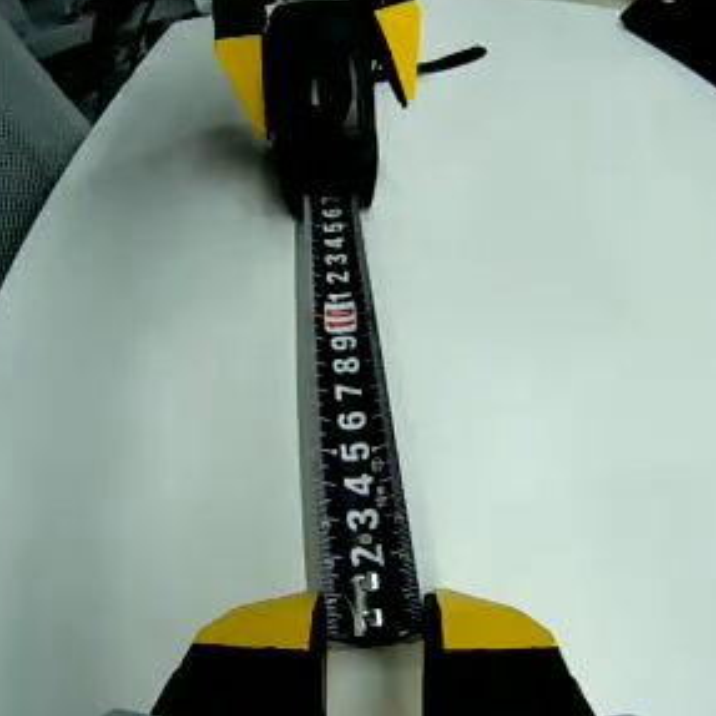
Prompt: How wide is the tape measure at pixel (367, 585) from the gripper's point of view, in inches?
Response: 1

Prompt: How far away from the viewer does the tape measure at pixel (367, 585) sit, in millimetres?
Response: 118

